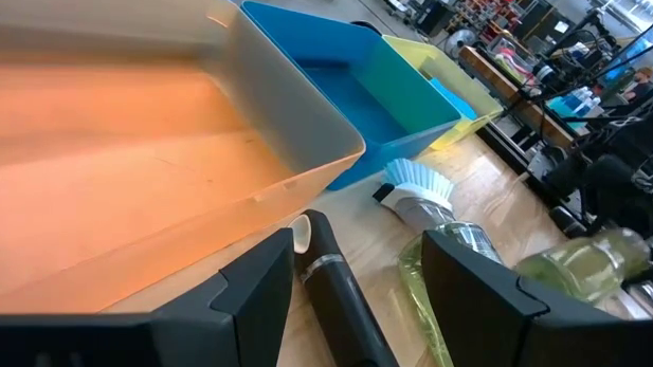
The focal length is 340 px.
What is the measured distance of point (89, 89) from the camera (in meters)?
0.242

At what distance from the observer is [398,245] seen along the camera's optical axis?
313mm

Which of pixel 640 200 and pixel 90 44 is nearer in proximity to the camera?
pixel 90 44

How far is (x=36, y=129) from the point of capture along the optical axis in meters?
0.201

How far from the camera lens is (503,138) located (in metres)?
0.692

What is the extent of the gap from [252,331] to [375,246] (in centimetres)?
23.8

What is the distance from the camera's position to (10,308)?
0.374 feet

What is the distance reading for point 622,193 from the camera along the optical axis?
424 mm

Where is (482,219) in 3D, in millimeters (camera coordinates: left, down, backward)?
(-202, 47, -440)

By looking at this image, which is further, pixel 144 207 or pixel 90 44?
pixel 90 44

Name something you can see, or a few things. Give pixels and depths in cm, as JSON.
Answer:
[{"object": "brush handle", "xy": [341, 301], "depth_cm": 19.9}]

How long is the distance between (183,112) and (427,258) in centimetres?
24.1

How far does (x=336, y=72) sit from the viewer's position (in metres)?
0.499

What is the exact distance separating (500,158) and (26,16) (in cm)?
68.6

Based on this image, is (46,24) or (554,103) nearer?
(46,24)

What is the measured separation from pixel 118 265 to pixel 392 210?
0.257 meters

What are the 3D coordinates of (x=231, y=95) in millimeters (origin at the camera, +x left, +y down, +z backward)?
(88, -81, -318)

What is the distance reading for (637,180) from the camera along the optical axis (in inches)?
16.62
